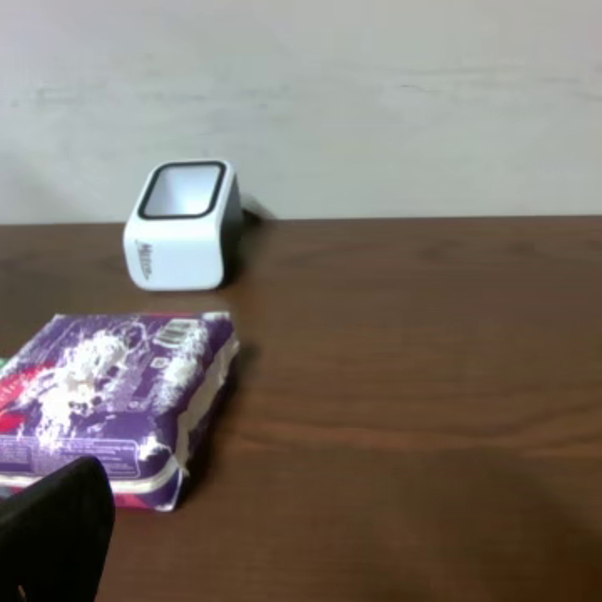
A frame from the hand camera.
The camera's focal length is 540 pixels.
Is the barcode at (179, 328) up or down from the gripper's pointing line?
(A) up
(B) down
B
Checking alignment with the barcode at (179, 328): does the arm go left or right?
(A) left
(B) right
A
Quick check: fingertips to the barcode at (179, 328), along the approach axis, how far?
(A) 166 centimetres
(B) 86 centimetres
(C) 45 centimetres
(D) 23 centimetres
D
